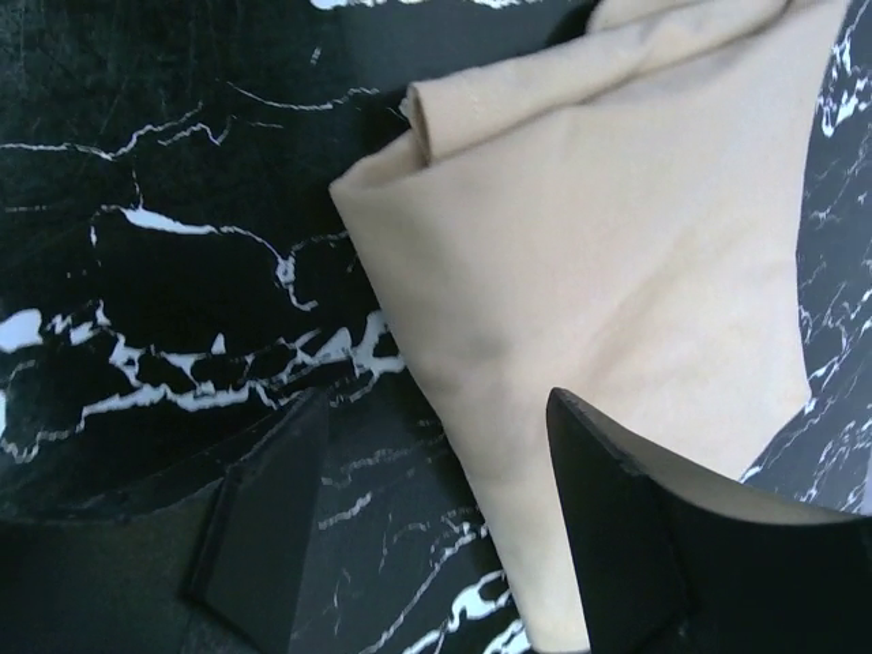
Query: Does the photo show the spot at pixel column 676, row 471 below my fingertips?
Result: yes
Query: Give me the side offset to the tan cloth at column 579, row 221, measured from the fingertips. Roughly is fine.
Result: 5 cm to the right
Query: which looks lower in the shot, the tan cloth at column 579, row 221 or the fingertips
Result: the fingertips
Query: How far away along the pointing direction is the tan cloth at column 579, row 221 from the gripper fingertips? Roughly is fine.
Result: 5 cm
